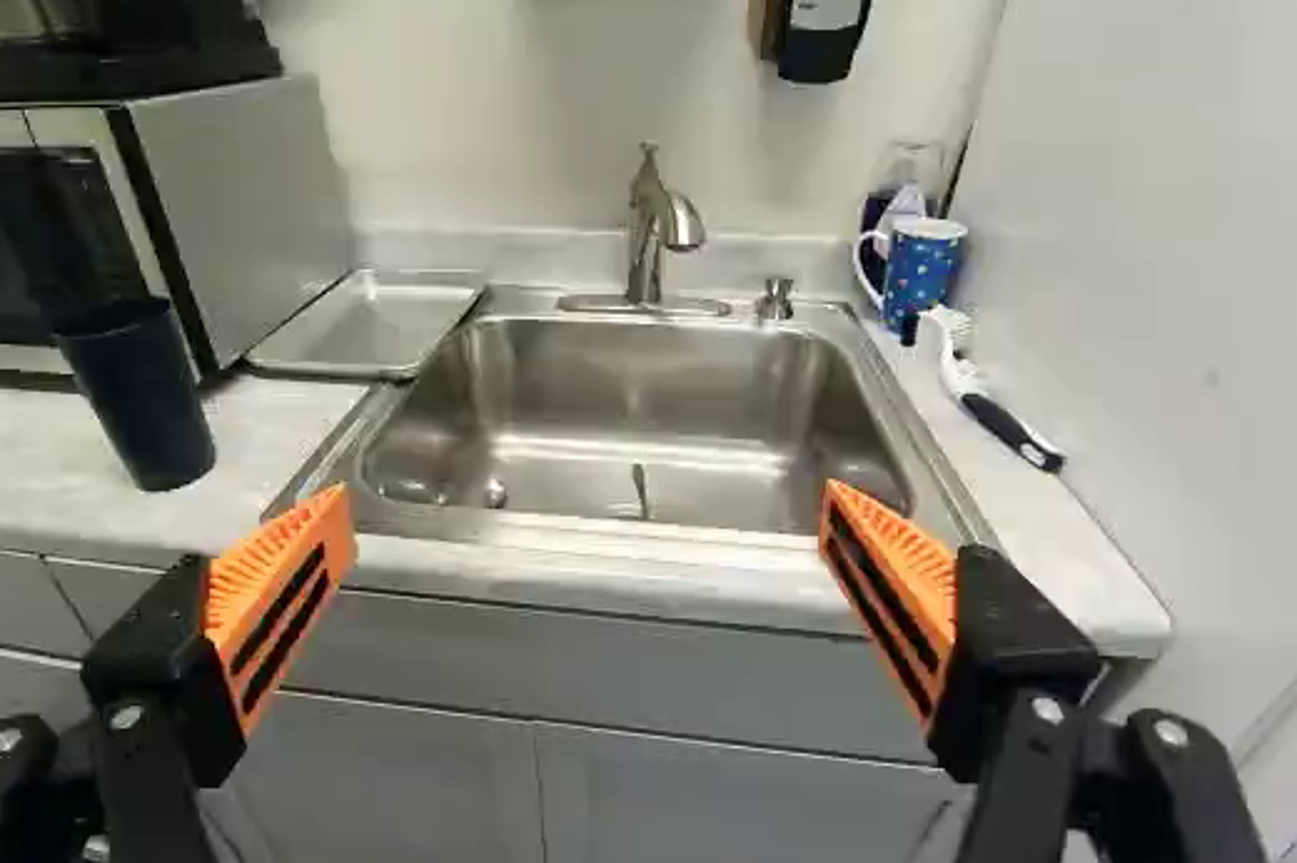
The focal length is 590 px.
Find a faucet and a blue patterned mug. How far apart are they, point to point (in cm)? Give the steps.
Faucet: pixel (667, 220), depth ≈ 69.7 cm
Blue patterned mug: pixel (926, 245), depth ≈ 70.0 cm
Gap across the image ≈ 31.0 cm
Depth gap = 70.0 - 69.7 = 0.3 cm
Total distance = √(gap across the image² + depth gap²) = √(31.0² + 0.3²) = 31.0 cm
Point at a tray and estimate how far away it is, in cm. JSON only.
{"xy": [377, 325], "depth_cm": 80.4}
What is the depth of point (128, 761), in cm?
9.6
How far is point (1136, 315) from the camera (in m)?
0.451
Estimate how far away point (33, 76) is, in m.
0.531
